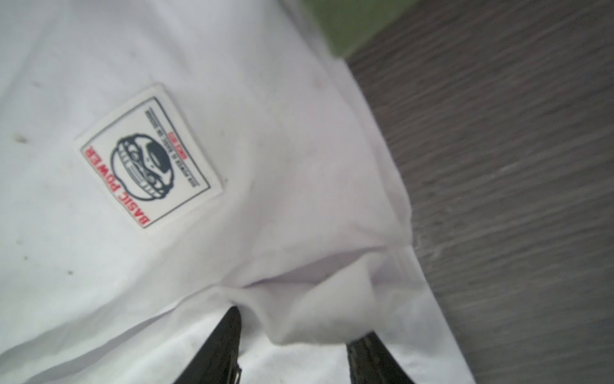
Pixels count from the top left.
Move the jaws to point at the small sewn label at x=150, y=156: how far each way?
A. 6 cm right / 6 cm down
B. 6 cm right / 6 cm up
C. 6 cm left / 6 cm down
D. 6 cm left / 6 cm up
D
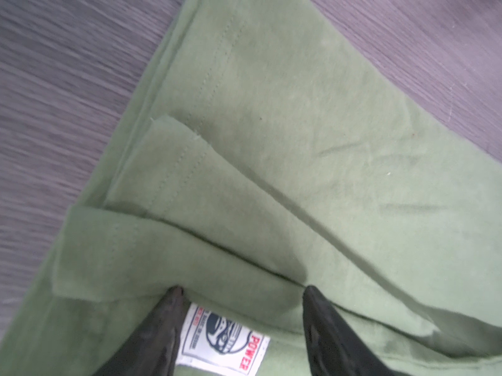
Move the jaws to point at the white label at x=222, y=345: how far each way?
1 cm left / 2 cm down
